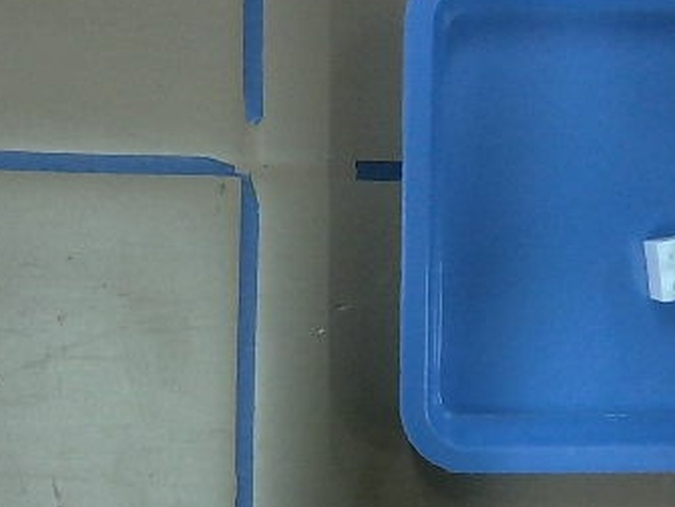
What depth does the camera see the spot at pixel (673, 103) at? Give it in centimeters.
50.9
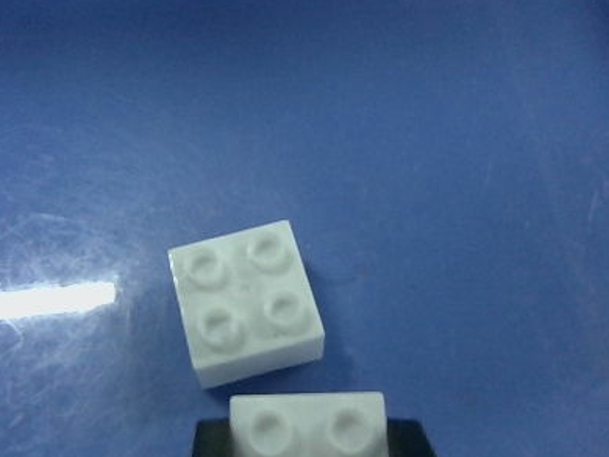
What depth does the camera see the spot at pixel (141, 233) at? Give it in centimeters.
20.5
